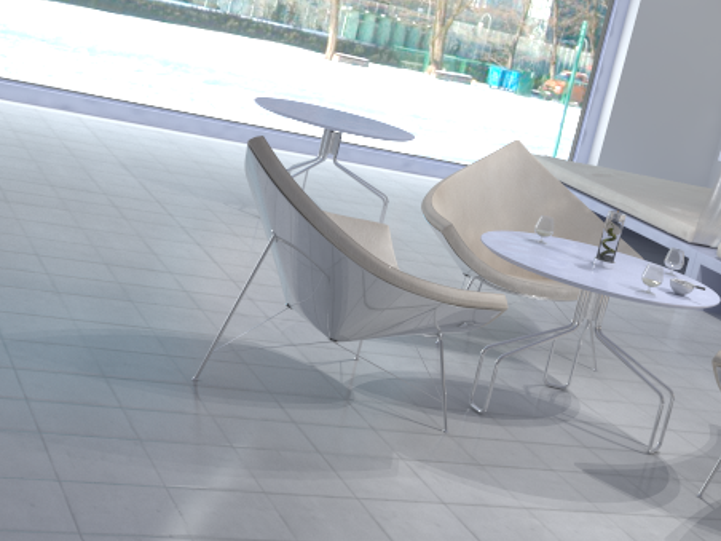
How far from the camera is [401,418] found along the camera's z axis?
14.4ft

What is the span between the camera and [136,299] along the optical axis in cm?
503

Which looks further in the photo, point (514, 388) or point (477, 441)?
point (514, 388)

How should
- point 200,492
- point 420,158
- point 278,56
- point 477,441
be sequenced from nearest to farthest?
1. point 200,492
2. point 477,441
3. point 420,158
4. point 278,56

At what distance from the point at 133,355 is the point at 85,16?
254 inches

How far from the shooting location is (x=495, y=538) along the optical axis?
3.59 meters

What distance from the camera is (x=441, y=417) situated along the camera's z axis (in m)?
4.48

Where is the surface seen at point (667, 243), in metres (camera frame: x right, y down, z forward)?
(1.65, -0.14, 7.50)

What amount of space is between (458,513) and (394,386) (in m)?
1.02

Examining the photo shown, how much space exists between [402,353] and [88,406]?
152cm

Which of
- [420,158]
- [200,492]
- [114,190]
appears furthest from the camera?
[420,158]

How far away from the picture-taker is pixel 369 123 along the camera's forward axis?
7246mm

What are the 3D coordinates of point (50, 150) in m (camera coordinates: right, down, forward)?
(-1.58, -0.62, 7.43)

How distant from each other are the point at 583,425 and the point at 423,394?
1.83 ft

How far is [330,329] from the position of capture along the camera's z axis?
4.23m

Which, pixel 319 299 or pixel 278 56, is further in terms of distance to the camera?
pixel 278 56

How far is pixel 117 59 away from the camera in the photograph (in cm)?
1055

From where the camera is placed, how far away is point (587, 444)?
455cm

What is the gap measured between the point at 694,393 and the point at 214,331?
195 cm

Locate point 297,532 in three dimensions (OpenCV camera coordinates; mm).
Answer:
(-144, 611, 3370)

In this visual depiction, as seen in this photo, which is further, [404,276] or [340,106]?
[340,106]

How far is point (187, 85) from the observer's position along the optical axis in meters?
10.8

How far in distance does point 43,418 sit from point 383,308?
98 centimetres
